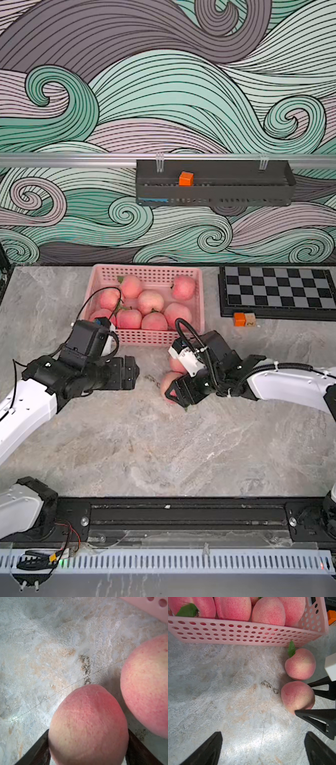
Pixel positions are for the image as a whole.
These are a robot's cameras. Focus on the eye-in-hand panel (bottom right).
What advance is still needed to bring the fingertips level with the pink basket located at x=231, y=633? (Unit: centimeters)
13.8 centimeters.
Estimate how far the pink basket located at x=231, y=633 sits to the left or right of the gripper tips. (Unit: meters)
Left 0.059 meters.
